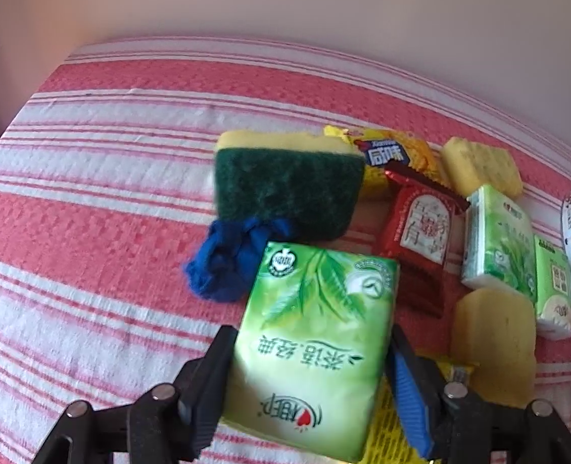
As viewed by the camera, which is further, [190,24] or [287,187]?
[190,24]

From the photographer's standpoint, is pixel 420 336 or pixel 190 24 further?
pixel 190 24

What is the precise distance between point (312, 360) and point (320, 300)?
0.063ft

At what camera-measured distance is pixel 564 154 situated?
0.284 m

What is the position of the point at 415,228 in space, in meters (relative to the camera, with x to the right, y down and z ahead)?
(0.067, -0.002, 0.152)

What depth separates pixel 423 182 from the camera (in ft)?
0.540

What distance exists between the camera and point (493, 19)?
20.8 cm

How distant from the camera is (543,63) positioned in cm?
22.1

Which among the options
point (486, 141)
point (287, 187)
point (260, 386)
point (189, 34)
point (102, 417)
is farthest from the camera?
point (189, 34)

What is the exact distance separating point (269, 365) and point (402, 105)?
25.4 centimetres

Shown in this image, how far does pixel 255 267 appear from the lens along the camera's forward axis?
0.446ft

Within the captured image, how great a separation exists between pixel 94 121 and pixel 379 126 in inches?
9.17

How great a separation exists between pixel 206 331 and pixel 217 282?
28 mm

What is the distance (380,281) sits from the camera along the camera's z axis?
9.6cm

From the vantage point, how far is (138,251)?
16.1 cm

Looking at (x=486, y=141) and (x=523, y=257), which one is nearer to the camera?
(x=523, y=257)

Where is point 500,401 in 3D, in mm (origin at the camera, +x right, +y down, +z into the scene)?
(112, 88, 117)

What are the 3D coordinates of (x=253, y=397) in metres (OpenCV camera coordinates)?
(-0.010, 0.050, 0.085)

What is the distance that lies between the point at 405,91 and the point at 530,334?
242mm

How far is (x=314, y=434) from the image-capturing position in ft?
0.250

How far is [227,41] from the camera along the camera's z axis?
0.280 metres

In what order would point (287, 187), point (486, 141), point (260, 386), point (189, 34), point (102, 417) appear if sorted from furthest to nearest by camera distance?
point (189, 34)
point (486, 141)
point (287, 187)
point (260, 386)
point (102, 417)

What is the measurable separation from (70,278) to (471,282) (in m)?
0.233
